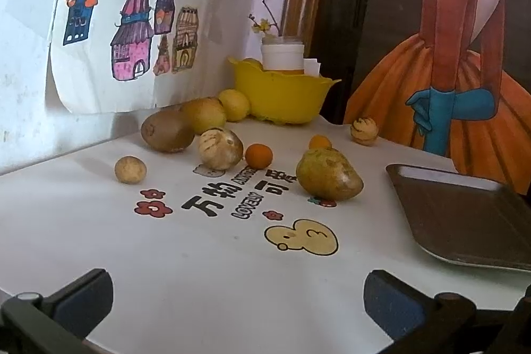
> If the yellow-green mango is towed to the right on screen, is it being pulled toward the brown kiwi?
No.
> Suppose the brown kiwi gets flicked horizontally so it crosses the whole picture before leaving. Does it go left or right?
Right.
